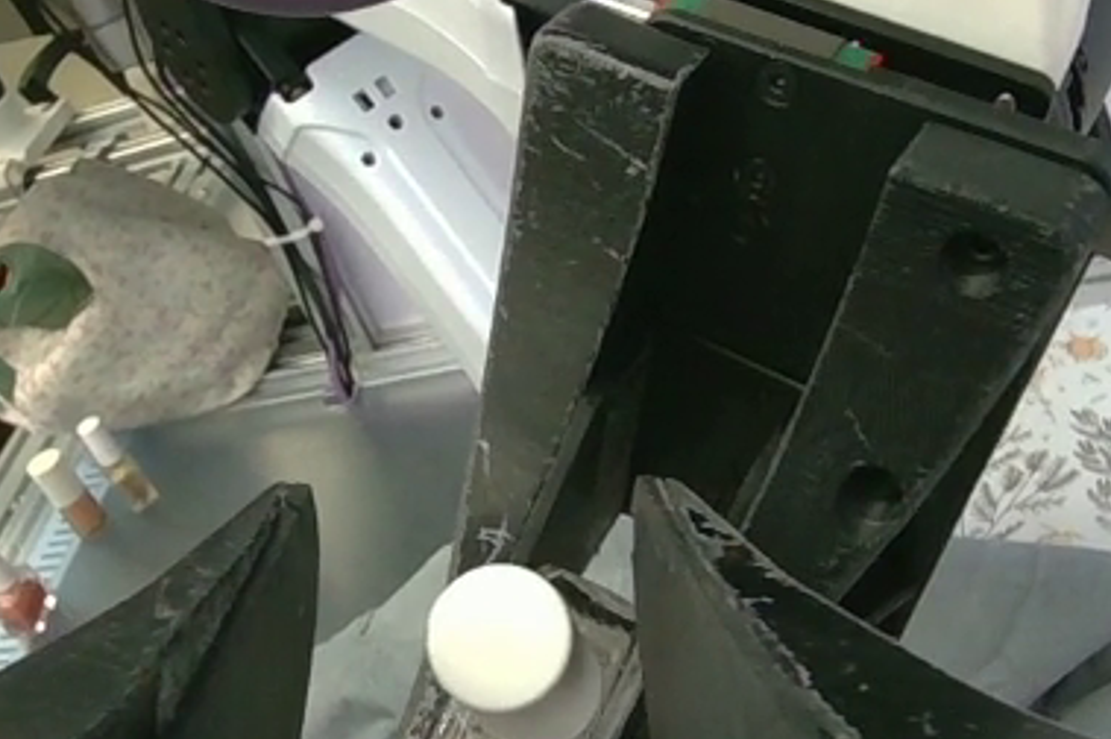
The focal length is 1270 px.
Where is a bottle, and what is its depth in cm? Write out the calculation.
Position in the image: (106, 453)
Opposite edges: (80, 423), (152, 505)
Span in pixels = √((152 - 80)² + (505 - 423)²) = 109 px
True span ≈ 7.1 cm
Depth = focal length · true span / span in pixels = 1270 · 7.1 / 109 = 82.7 cm
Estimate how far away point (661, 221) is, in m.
0.170
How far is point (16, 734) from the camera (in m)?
0.074
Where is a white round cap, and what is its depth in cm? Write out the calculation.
Position in the image: (496, 637)
Opposite edges: (426, 637), (573, 637)
Span in pixels = 573 - 426 = 147 px
True span ≈ 1.5 cm
Depth = focal length · true span / span in pixels = 1270 · 1.5 / 147 = 13.0 cm
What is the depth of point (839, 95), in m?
0.154
